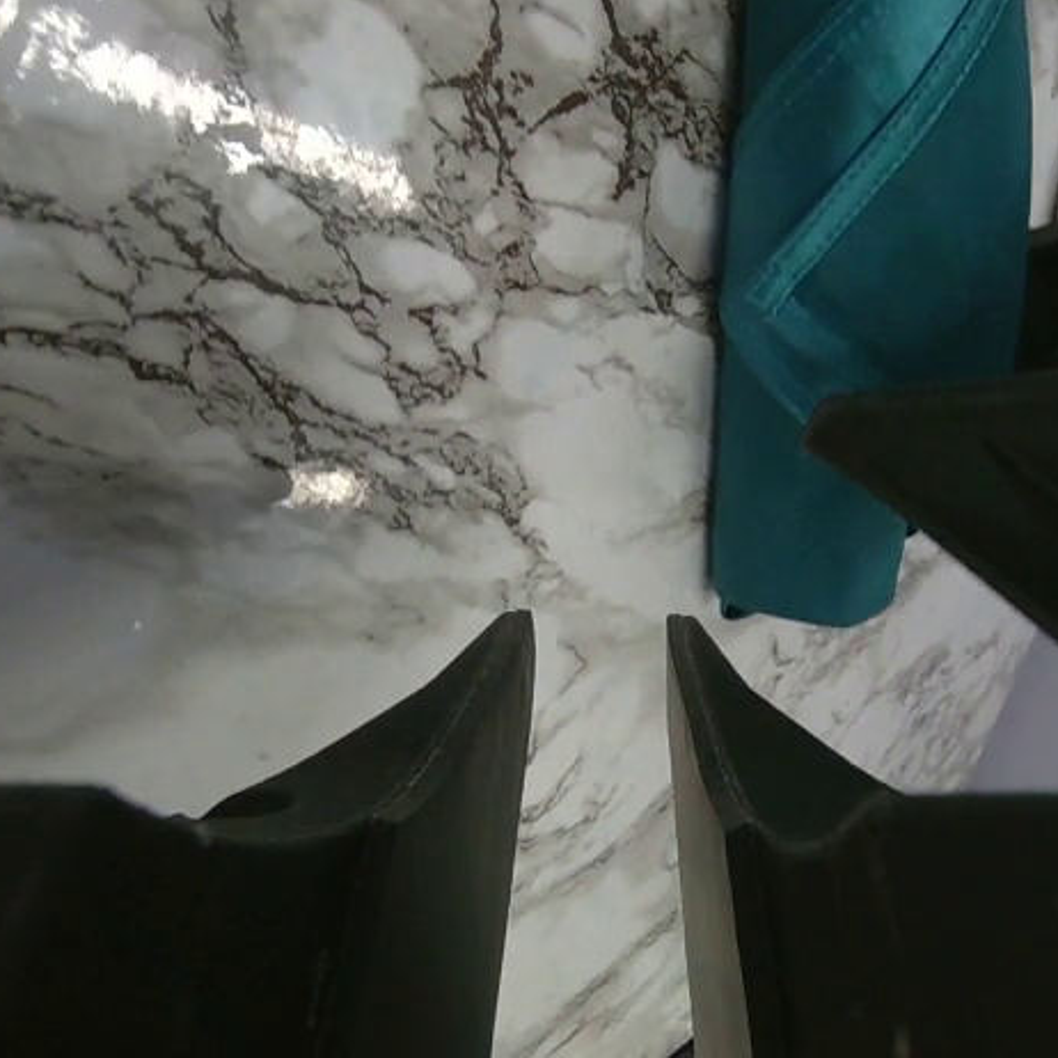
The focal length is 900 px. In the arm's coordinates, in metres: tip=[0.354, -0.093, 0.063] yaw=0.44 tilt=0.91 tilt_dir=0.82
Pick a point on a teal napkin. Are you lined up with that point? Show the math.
Teal napkin: at (882, 154)
Going straight down, the gripper lands at: (416, 531)
Gap right in the image: about 0.096 m
Gap up in the image: about 0.060 m
Image right, in the arm's axes = (cos(yaw), sin(yaw)) = (cos(0.44), sin(0.44)) = (0.905, 0.426)
Image up, in the arm's axes = (-sin(yaw), cos(yaw)) = (-0.426, 0.905)
Move = gap right * image right + gap up * image up = 0.096 * (0.905, 0.426) + 0.060 * (-0.426, 0.905) = (0.061, 0.095) m
Goal = tip + move = (0.354, -0.093) + (0.061, 0.095) = (0.415, 0.002) m
Distance to move = sqrt(0.061^2 + 0.095^2) = 0.113 m
Lined up (within 0.02 m)? 0.113 >= 0.02, so no
